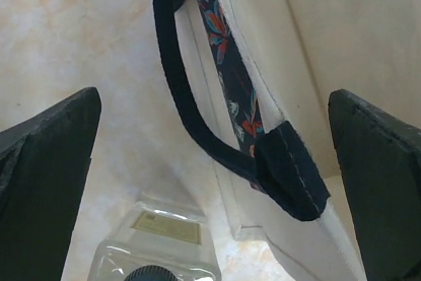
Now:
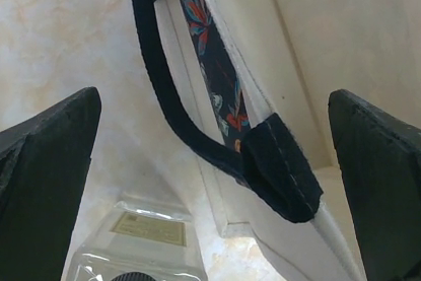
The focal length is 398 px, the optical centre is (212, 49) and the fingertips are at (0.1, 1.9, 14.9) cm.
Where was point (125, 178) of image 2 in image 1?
[144, 179]
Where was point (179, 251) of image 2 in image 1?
[194, 248]
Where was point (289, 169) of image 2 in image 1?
[298, 173]
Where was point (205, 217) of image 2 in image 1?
[219, 219]
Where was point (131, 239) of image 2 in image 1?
[150, 236]
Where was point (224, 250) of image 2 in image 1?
[237, 252]
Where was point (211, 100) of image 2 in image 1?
[228, 108]
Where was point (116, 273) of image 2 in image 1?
[136, 266]
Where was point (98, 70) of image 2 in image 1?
[122, 76]
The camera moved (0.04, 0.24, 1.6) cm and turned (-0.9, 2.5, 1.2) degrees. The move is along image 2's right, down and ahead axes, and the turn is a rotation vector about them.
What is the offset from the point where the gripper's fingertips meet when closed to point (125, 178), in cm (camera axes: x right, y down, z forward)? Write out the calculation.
In image 1: (144, 179)
Lens distortion: small
With the camera's turn undone = (144, 179) rotated by (0.9, -2.5, -1.2) degrees = (129, 175)
Disparity in x = 129 - 125 = 4 px, too small to triangulate
Estimated depth: about 36.7 cm
Right of the camera = (x - centre x) * depth / focal length = (125 - 212) * 36.7 / 398 = -8.0 cm
Down from the camera = (y - centre y) * depth / focal length = (178 - 49) * 36.7 / 398 = 11.9 cm
From the fingertips = (right, down, depth) - fingertips = (-8.0, 11.9, 36.7) - (0.1, 1.9, 14.9) = (-8.1, 10.0, 21.8) cm
Would closing now pinch that exact spot? no
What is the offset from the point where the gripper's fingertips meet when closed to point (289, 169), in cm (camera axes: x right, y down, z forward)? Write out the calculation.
In image 1: (298, 173)
Lens distortion: small
With the camera's turn undone = (298, 173) rotated by (0.9, -2.5, -1.2) degrees = (282, 164)
Disparity in x = 282 - 289 = -7 px, too small to triangulate
Estimated depth: about 13.1 cm
Right of the camera = (x - centre x) * depth / focal length = (289 - 212) * 13.1 / 398 = 2.5 cm
Down from the camera = (y - centre y) * depth / focal length = (169 - 49) * 13.1 / 398 = 3.9 cm
From the fingertips = (right, down, depth) - fingertips = (2.5, 3.9, 13.1) - (0.1, 1.9, 14.9) = (2.4, 2.0, -1.8) cm
Would closing now pinch that exact spot? maybe
